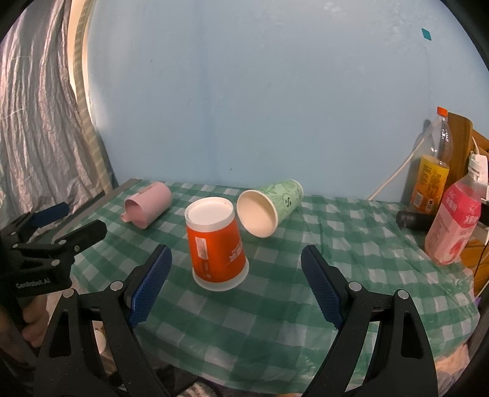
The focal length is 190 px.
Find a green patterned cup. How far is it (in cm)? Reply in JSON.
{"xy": [262, 208], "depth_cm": 33.1}
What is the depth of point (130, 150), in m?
0.58
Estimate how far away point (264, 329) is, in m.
0.18
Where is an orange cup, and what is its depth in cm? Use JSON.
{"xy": [219, 261], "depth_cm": 21.7}
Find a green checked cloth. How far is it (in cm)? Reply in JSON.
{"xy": [262, 335], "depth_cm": 17.4}
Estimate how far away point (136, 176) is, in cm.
63.2
